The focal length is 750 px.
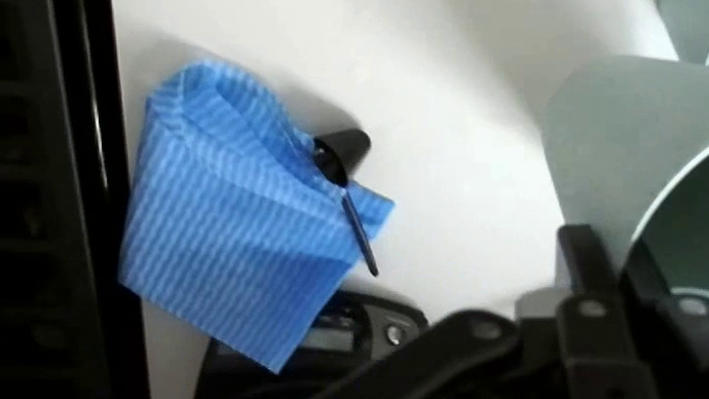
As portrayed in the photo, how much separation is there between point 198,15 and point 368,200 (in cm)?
14.5

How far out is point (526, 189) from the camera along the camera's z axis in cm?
47.1

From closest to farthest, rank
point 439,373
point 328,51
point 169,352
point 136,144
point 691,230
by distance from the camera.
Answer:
point 439,373, point 691,230, point 328,51, point 136,144, point 169,352

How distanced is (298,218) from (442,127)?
0.351 ft

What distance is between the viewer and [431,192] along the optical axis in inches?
18.78

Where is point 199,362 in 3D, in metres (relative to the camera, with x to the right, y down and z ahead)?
(-0.107, 0.115, 0.555)

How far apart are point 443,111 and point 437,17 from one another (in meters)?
0.057

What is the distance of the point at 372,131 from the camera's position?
457 millimetres

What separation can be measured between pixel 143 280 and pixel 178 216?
0.053m

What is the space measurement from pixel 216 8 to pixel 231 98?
50mm

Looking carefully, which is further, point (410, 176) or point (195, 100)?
point (410, 176)

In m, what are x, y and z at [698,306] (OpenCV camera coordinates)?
(0.058, 0.018, 0.121)

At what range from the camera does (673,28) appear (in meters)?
0.368

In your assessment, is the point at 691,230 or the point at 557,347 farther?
the point at 691,230

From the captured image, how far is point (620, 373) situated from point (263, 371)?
41.7 cm

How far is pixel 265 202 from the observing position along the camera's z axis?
1.561 ft

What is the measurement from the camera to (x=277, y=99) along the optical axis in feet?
1.478

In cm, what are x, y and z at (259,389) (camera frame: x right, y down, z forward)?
(-5.9, 12.1, 49.7)

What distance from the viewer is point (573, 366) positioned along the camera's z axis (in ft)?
0.332

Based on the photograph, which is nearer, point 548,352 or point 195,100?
point 548,352

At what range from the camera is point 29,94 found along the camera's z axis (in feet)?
1.394

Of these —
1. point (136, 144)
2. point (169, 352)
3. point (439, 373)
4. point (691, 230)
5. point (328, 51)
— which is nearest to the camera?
point (439, 373)

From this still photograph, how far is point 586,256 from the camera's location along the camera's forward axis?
0.145 meters
